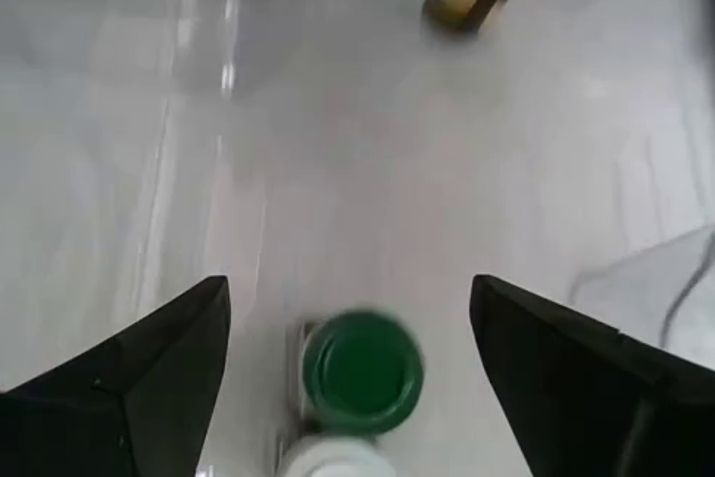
What is the green jar at 362,368's position relative to the fingertips, in the tool frame? (Unit: meters) Just the number. Positive means left and down and forward. -> -0.008, 0.054, 0.042
